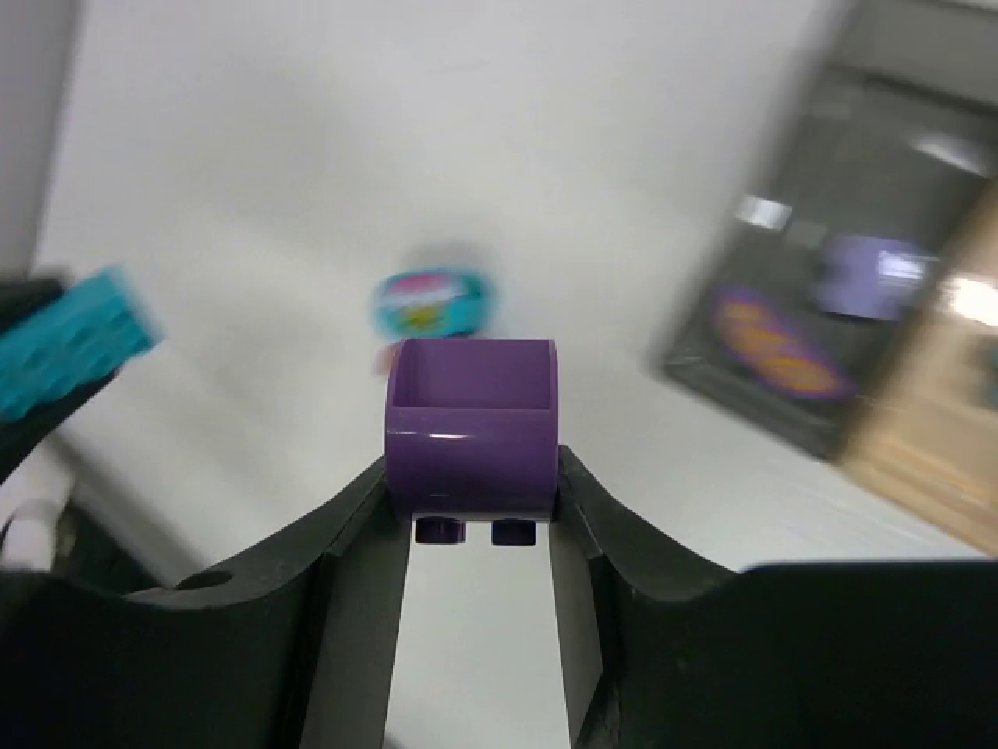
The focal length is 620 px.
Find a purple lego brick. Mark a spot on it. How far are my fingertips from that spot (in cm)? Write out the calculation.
Where the fingertips would meet: pixel (480, 459), depth: about 14.9 cm
Purple lego brick: pixel (473, 401), depth: about 12.1 cm
Ahead = object depth - fingertip depth = 12.1 - 14.9 = -2.8 cm
Right of the fingertips: about 0.0 cm
Down from the fingertips: about -1.5 cm
Distance = sqrt(ahead^2 + right^2 + down^2) = sqrt((-2.8)^2 + 0.0^2 + (-1.5)^2) = 3.2 cm
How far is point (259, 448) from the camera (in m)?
0.466
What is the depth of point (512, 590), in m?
0.373
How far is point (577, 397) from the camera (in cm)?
34.4
